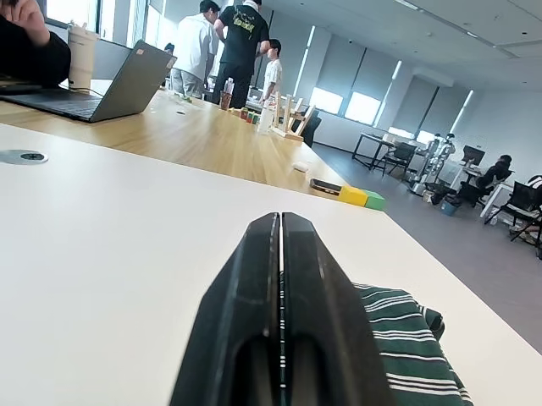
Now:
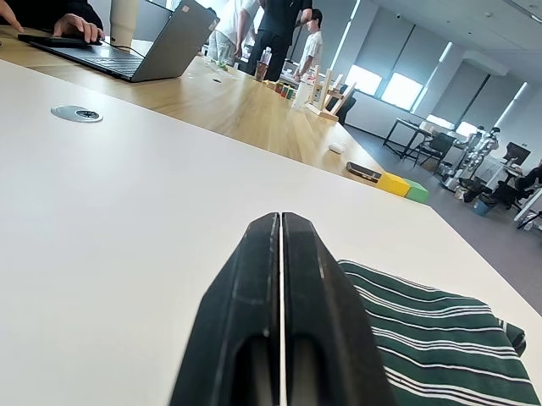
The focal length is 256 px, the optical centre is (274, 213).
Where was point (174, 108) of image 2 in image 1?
[136, 144]
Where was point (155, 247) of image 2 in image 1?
[111, 282]
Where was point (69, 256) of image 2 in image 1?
[22, 300]
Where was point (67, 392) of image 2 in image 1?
out of view
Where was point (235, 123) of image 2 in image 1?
[199, 151]
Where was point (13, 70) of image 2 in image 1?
out of view
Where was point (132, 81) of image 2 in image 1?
[91, 121]
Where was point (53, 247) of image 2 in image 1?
[6, 292]
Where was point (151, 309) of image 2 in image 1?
[105, 343]
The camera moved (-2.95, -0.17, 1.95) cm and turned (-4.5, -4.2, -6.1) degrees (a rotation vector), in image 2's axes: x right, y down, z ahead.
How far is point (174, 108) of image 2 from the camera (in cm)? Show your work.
Same point in image 1: (136, 144)
Lens distortion: small
Without the rotation = (136, 144) rotated by (4.5, 4.2, 6.1) degrees = (165, 111)
Parallax in x = 165 - 174 = -9 px, too small to triangulate
Depth by eye ≈ 56.9 cm
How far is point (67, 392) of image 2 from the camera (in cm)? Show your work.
Same point in image 1: out of view, so can't triangulate
Depth by eye ≈ 13.0 cm
